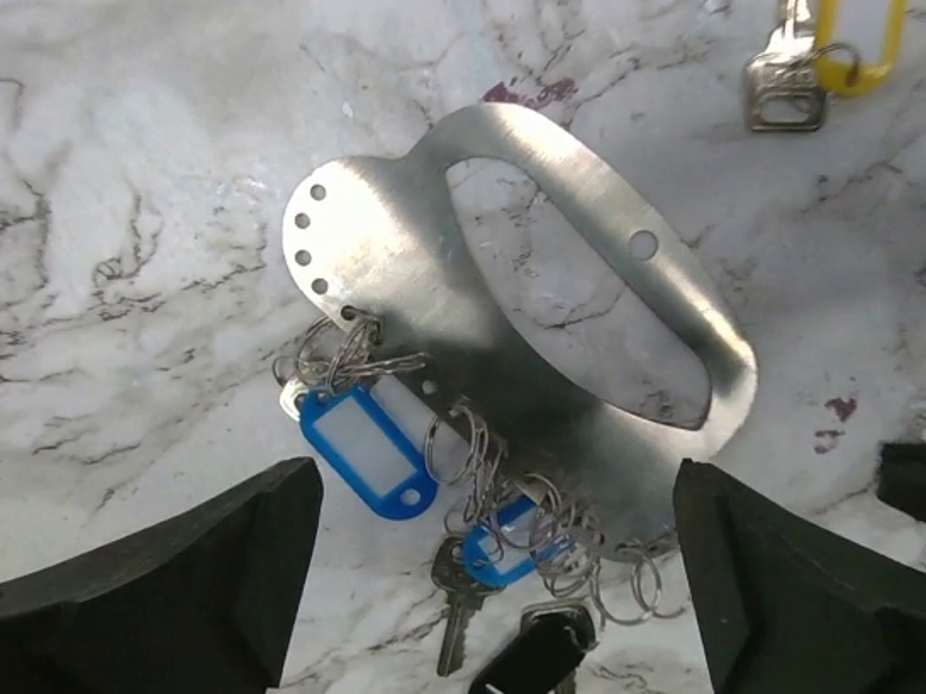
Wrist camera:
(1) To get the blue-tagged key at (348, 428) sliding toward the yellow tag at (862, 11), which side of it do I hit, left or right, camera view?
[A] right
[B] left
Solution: B
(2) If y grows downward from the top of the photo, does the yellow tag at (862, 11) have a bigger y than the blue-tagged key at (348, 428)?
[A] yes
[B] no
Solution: B
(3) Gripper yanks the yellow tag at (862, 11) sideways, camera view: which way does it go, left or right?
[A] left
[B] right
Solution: A
